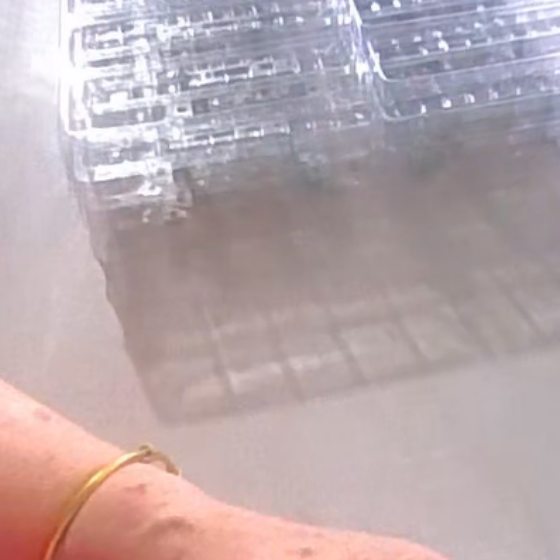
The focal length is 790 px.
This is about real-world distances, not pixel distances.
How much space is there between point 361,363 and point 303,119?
0.14 metres

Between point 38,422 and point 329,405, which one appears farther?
point 329,405

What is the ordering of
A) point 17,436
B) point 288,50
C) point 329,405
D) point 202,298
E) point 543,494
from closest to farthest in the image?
point 17,436 < point 543,494 < point 329,405 < point 202,298 < point 288,50

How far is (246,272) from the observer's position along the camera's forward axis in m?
0.45

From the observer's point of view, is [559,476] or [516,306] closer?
[559,476]

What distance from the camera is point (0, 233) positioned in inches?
19.35

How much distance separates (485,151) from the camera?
0.48 m

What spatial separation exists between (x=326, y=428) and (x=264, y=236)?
0.411ft

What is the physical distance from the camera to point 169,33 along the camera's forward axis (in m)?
0.51

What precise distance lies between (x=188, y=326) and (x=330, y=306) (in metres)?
0.08

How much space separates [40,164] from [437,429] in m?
0.31

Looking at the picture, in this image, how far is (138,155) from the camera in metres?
0.45

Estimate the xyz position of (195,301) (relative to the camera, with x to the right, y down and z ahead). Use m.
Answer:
(-0.045, 0.011, 0.442)

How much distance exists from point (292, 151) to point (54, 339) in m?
0.16

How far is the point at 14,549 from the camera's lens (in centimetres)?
31.2

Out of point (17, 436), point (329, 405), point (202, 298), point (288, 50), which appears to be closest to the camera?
point (17, 436)

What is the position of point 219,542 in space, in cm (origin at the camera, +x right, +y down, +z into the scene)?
(-1.8, 8.3, 26.6)

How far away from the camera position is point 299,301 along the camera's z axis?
1.429ft

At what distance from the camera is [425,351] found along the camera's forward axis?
1.346 ft

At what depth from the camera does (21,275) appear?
468 millimetres

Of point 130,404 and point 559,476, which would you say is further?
point 130,404

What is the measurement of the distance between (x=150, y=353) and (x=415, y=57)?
0.24 metres

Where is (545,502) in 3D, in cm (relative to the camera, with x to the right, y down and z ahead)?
(11.8, 9.9, 35.4)
